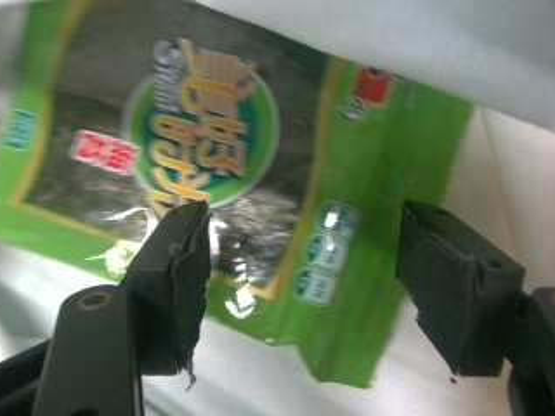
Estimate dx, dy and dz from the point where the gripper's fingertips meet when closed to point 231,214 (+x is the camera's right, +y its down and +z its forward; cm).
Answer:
(-2.1, -0.5, 0.2)

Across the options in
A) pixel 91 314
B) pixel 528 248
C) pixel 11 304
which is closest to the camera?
pixel 91 314

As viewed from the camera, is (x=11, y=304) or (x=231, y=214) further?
(x=11, y=304)

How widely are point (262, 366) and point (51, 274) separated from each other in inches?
3.40

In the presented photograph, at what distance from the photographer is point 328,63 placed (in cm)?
11.3

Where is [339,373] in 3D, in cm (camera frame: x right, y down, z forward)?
(1.8, 4.9, 11.1)

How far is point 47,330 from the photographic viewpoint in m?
0.14

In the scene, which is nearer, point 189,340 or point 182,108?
point 189,340

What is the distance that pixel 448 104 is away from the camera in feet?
0.37

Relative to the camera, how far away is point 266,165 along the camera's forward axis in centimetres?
11.4

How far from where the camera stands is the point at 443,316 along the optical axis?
7.7 centimetres

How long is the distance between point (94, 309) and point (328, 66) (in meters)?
0.09

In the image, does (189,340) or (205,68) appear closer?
(189,340)

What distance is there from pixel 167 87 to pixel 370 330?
0.325ft

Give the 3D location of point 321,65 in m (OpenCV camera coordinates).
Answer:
(0.013, -0.043, 0.113)

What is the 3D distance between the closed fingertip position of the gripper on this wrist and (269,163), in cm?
2.2

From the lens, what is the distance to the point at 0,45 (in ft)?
0.44

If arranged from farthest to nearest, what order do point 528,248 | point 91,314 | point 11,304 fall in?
1. point 11,304
2. point 528,248
3. point 91,314

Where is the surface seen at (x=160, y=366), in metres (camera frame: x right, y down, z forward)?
(-0.022, 0.030, 0.070)

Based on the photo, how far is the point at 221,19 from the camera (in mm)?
121

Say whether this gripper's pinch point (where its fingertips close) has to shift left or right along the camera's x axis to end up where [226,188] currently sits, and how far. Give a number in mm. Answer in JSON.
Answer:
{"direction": "left", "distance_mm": 23}

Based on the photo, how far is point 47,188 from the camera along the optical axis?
12.1 cm

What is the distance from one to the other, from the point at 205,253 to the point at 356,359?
0.06 m

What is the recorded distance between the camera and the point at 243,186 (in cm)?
11.5

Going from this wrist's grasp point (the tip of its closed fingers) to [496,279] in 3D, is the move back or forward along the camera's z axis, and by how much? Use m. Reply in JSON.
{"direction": "back", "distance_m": 0.046}

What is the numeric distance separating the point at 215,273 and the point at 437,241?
6.3cm

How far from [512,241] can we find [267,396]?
0.298ft
